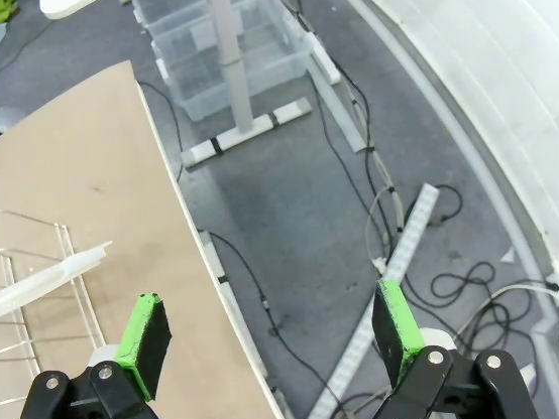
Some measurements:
Where along the depth axis is the rack at (17, 270), counting from the camera, in m?
Answer:
0.32 meters
Work out how far the spot at (432, 89) is from the rack at (17, 270). (Unit: m)
Answer:
1.72 meters
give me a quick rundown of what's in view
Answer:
A gripper with green-edged black fingertips hovers by a light brown tabletop holding a white wire rack, with a clear plastic bin, black cables and a white bar on the grey floor below.
Estimate the true distance between the spot at (311, 224) and the spot at (369, 112). (Unit: m)
Answer:
0.58 meters
Measure the straight-line distance from the spot at (322, 281) to the spot at (522, 40). (Unit: m)
Answer:
1.15 meters
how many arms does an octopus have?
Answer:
Eight
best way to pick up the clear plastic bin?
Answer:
Grip opposite rims and keep it level
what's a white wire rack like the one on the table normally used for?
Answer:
Holding dishes or other items upright
